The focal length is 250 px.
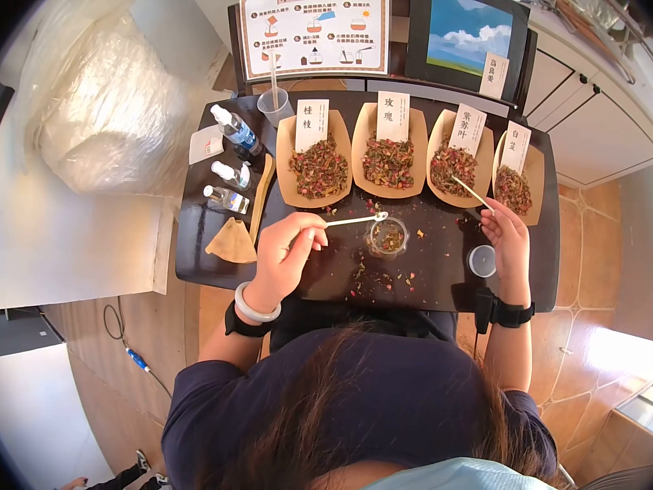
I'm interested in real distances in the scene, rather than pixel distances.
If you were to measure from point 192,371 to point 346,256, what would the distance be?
1.208 ft

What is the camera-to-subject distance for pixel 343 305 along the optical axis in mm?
408

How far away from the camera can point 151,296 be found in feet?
3.886

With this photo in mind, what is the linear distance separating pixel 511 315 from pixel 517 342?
42mm

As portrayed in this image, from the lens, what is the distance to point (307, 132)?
0.407 metres

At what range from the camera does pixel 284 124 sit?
39.6cm

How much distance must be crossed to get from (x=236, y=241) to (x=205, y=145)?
0.223 meters

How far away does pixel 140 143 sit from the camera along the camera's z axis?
443 millimetres

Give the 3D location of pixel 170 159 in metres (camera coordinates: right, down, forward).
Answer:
(-0.418, -0.230, 0.548)

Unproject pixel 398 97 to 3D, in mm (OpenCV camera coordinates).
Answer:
(122, -259, 371)

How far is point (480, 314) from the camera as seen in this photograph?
0.321 meters

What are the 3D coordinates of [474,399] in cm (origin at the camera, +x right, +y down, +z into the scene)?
(13.3, 13.9, 16.5)

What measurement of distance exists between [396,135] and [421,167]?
0.249 ft

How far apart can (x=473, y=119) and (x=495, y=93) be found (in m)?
0.128

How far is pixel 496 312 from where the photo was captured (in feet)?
1.004

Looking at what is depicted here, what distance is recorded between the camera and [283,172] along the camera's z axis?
0.404 meters

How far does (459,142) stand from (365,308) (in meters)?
0.339

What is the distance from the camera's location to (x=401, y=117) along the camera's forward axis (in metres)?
0.382
